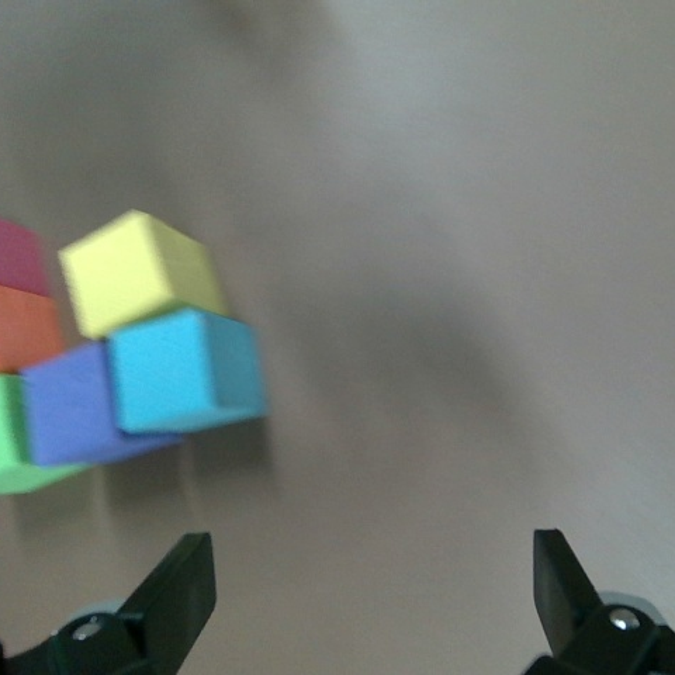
**What tool-frame translation puts the tip on the cube @ (137, 270)? Answer in a sentence.**
The move that takes the tool tip to the cube @ (137, 270), in its own frame, is 14.9 centimetres left, 8.2 centimetres up and 16.7 centimetres forward.

**How big is the gap between the gripper tips and the purple block @ (72, 428)? Answer in a sentence.**
From the end effector fingertips to the purple block @ (72, 428) it is 23.8 centimetres.

